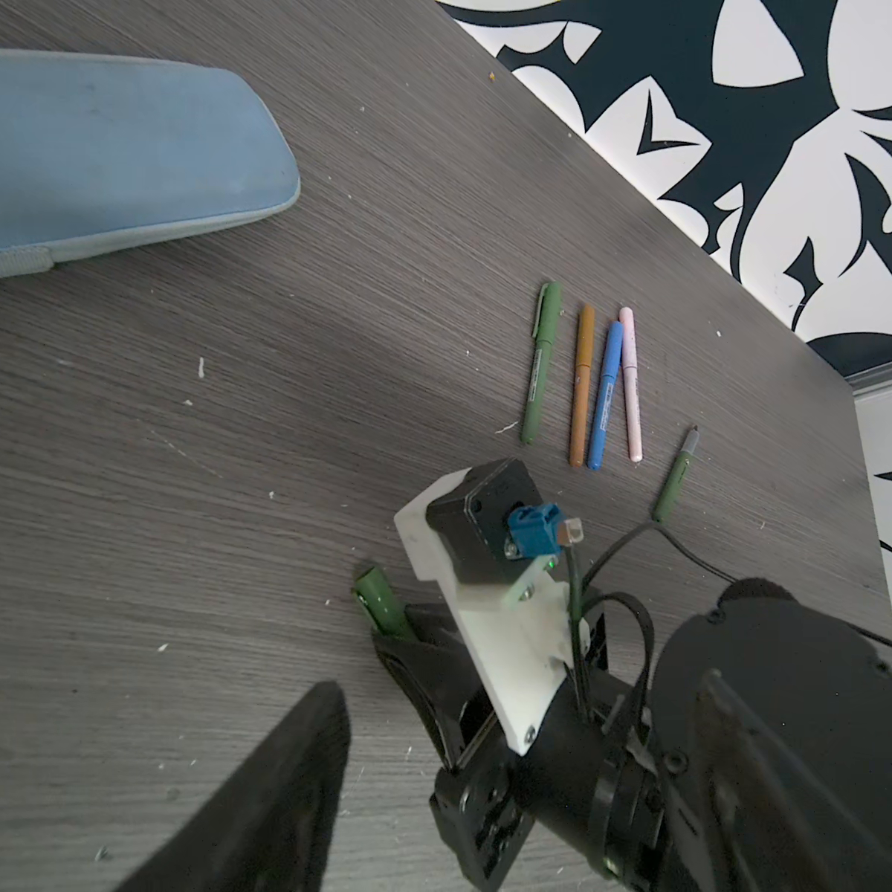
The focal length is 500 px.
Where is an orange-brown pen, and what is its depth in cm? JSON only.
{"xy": [582, 386], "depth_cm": 40.9}
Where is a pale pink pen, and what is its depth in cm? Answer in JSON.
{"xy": [630, 384], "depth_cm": 45.3}
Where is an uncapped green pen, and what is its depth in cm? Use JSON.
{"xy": [675, 475], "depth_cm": 45.9}
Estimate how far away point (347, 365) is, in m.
0.294
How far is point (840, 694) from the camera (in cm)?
10.9
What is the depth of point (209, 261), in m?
0.261
